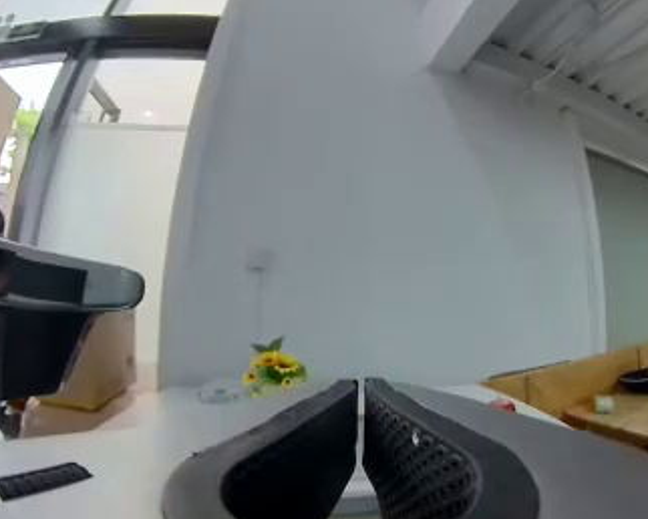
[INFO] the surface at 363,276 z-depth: 128.5cm
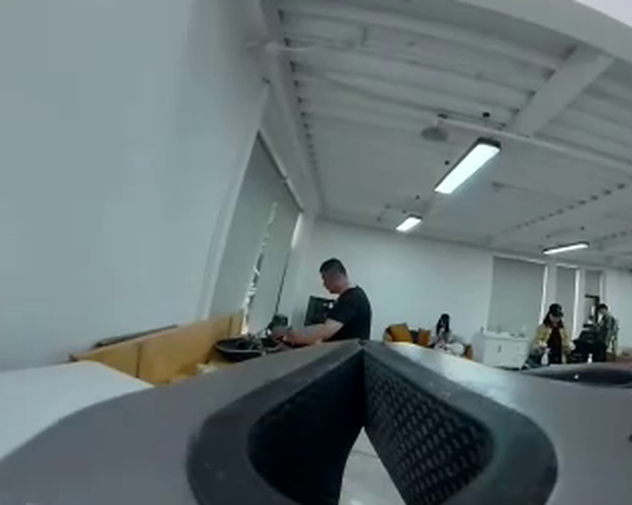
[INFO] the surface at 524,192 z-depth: 328.5cm
